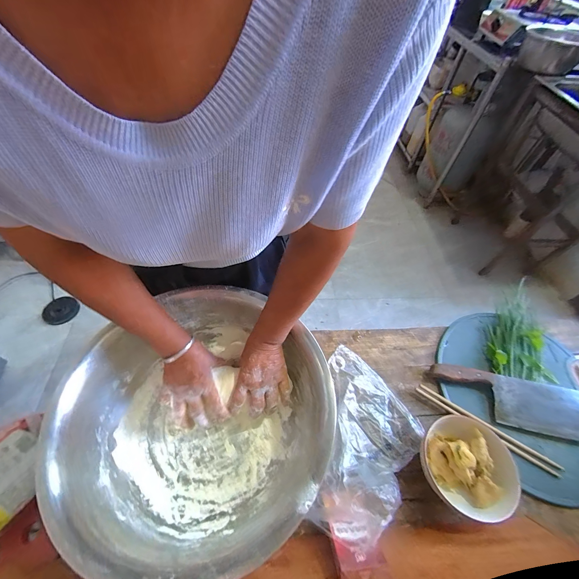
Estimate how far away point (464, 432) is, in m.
0.42
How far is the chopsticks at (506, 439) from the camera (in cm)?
51.3
